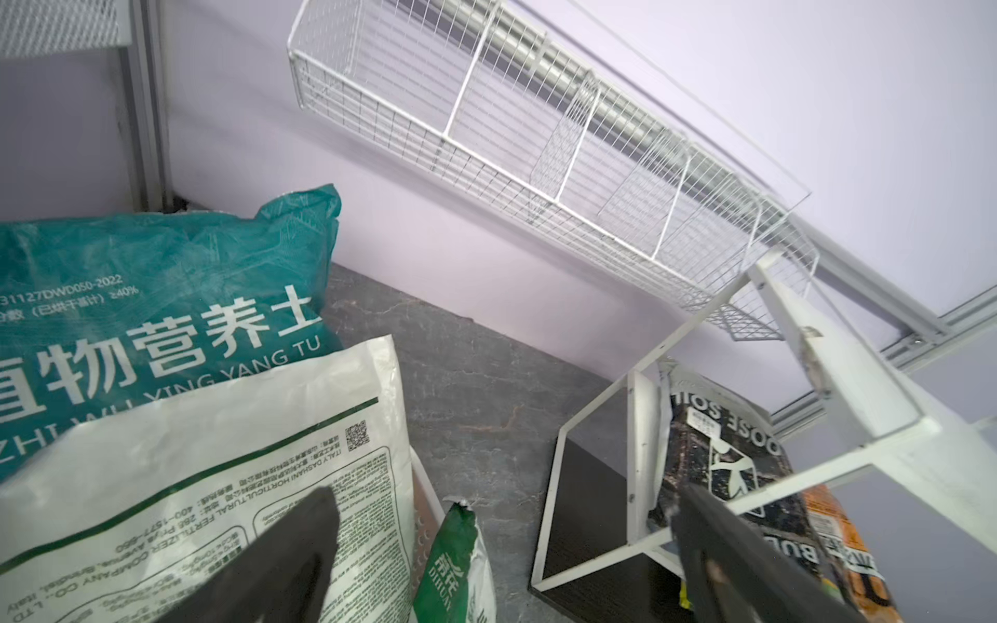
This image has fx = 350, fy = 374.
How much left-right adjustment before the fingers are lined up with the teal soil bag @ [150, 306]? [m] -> Left by 0.192 meters.
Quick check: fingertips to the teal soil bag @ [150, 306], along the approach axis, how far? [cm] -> Approximately 10.8 centimeters.
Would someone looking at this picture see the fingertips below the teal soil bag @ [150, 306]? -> Yes.
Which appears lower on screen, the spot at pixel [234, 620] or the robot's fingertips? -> The spot at pixel [234, 620].
